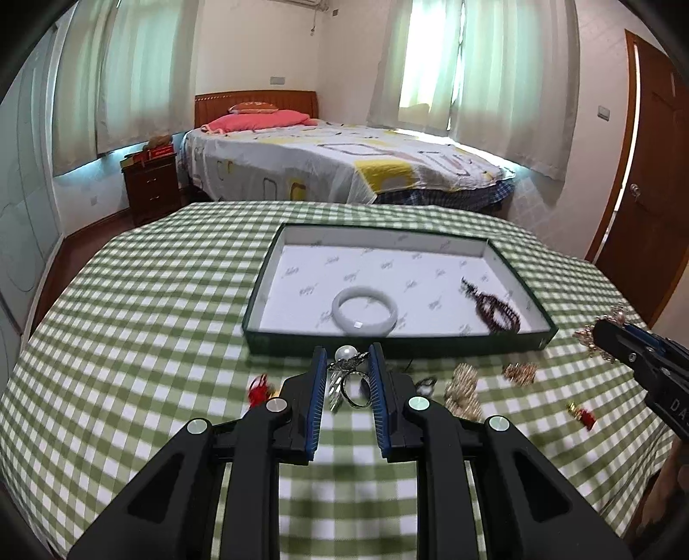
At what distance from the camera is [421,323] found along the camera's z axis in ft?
0.898

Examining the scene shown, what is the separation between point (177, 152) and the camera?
168.4cm

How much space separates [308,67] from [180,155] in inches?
66.67

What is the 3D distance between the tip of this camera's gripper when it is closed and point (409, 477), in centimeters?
11.0

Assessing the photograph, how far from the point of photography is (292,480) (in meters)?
0.142

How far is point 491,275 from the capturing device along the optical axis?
0.364 metres

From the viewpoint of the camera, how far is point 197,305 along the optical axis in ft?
0.877

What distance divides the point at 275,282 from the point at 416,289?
0.564ft

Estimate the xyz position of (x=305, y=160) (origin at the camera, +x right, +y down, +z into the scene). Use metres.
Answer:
(-0.126, -0.377, 0.705)

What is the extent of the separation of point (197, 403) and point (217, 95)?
8.516ft

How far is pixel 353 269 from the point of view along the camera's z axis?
0.343 m

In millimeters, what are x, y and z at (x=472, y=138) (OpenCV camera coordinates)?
(858, -1028, 1459)

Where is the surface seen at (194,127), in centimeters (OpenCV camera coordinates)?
(-133.0, -139.9, 169.0)

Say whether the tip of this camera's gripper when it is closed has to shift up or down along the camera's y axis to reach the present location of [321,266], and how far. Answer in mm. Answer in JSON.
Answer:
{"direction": "up", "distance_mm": 63}

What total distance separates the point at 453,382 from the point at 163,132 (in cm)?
249.6

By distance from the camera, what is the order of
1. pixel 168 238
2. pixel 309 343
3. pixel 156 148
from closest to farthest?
1. pixel 309 343
2. pixel 168 238
3. pixel 156 148

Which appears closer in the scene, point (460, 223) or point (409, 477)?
point (409, 477)

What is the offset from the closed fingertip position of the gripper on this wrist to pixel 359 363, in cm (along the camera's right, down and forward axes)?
(0.6, 0.4, 0.2)

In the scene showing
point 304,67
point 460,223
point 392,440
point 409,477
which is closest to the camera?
point 392,440

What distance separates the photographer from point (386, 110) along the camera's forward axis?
1812 millimetres

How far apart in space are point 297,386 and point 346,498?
0.385 ft

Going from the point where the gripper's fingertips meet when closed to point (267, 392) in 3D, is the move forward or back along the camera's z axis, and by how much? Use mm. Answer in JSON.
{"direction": "forward", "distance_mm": 59}

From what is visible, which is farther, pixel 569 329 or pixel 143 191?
pixel 143 191

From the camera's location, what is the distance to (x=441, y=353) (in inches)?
9.10

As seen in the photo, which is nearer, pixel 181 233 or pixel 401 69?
pixel 181 233

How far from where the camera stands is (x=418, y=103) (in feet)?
5.212

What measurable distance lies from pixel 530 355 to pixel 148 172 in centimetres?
226.7
